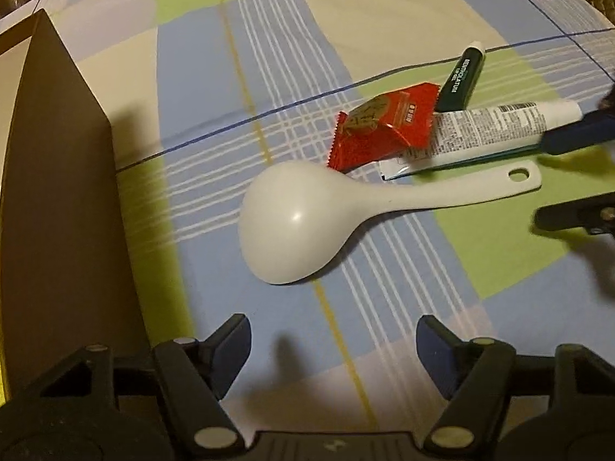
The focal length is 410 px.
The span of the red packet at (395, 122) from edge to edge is 0.036 m.
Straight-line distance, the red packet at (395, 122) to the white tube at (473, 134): 0.058 m.
